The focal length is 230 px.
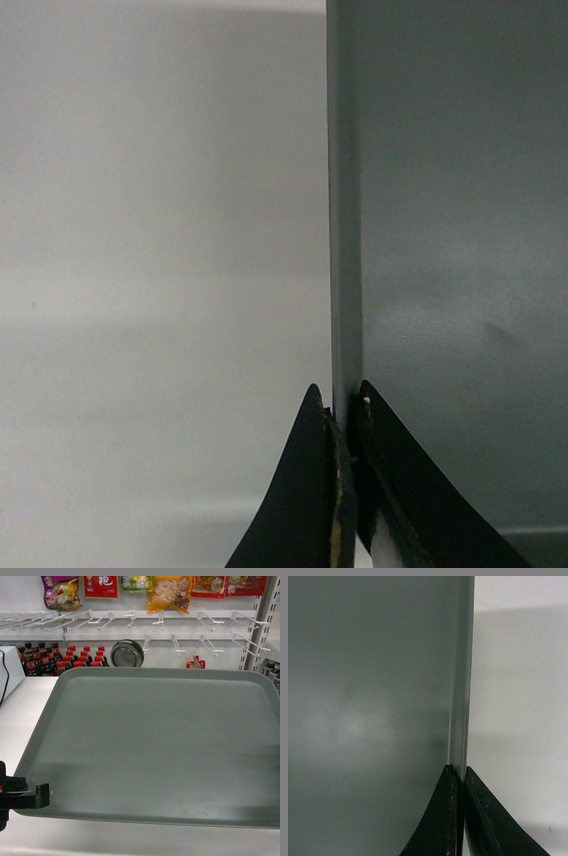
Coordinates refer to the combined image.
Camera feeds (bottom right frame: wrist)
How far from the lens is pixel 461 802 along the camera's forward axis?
8.9cm

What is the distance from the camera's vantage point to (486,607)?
281 millimetres

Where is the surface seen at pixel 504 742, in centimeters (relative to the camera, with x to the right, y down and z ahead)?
(7.2, 2.5, 21.7)

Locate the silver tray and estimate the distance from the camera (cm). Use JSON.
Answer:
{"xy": [349, 692], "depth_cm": 12.4}

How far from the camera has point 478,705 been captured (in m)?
0.237

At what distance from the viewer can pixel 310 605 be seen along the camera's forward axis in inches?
5.44

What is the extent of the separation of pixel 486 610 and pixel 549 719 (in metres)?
0.152

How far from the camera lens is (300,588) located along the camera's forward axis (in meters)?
0.142

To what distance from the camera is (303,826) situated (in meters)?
0.118

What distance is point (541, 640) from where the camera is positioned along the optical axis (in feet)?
0.807

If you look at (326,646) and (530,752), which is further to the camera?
(530,752)

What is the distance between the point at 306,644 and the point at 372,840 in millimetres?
110

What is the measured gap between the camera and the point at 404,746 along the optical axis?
11.3 centimetres

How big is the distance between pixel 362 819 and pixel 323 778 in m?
0.029

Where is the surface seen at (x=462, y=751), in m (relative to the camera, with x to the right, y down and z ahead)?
(0.015, 0.015, 0.097)

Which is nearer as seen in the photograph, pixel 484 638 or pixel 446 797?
pixel 446 797

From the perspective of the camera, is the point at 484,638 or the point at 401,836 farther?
the point at 484,638

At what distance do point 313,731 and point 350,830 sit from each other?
0.177 feet
